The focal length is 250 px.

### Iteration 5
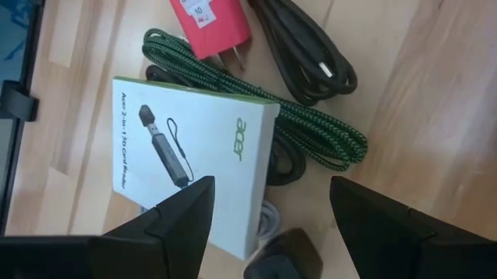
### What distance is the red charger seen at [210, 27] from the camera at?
14 centimetres

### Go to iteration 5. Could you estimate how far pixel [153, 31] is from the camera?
19 centimetres

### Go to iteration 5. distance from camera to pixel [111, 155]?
23 centimetres


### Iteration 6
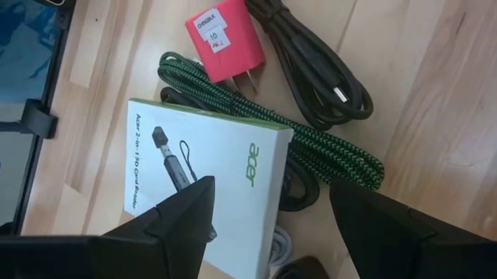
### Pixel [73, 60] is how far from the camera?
27 centimetres

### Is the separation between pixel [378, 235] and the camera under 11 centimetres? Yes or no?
yes

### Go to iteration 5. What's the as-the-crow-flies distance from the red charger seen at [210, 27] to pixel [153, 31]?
7 centimetres

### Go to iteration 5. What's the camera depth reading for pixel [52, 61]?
25 centimetres

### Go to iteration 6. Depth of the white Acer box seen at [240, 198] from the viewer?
13 centimetres

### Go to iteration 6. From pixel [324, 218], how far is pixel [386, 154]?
5 centimetres

